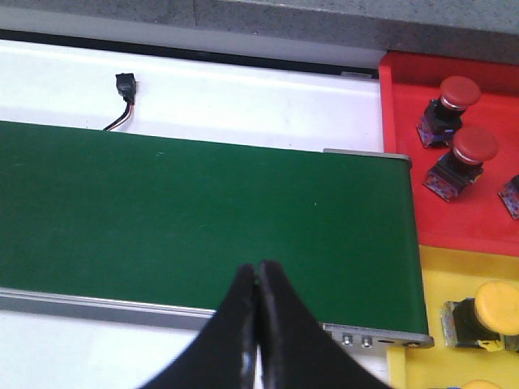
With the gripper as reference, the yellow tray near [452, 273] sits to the right.
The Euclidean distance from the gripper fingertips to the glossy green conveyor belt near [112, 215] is 23.5 cm.
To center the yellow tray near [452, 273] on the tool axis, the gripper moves 17.5 cm right and 13.4 cm down.
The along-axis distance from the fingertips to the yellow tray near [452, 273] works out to 22.1 cm.
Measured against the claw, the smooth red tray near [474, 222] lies right.
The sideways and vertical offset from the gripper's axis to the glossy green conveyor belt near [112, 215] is 11.9 cm left and 6.4 cm down.
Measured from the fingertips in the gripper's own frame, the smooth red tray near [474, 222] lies 21.1 cm right, 10.4 cm down and 26.4 cm forward.
